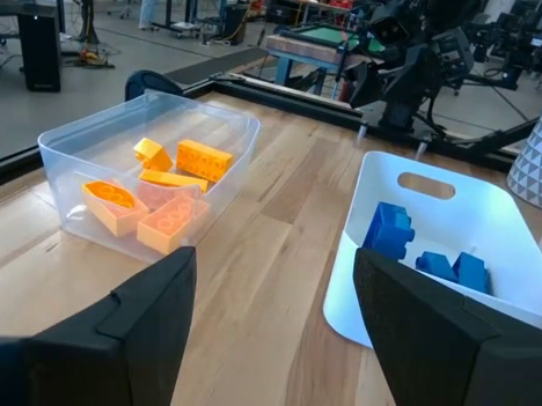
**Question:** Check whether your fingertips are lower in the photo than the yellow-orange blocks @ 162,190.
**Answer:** Yes.

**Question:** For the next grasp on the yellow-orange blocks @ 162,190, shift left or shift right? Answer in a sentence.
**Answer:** For alignment with the yellow-orange blocks @ 162,190, the direction of travel is left.

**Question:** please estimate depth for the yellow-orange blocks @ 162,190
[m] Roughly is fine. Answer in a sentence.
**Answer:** In camera coordinates, the yellow-orange blocks @ 162,190 have a depth of 0.26 meters.

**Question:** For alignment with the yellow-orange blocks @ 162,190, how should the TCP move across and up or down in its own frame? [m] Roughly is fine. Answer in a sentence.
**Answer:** In gripper coordinates, pointing the fingers straight at the yellow-orange blocks @ 162,190 calls for a shift of 0.07 meters to the left and 0.03 meters down.

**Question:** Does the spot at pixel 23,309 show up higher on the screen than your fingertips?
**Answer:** No.

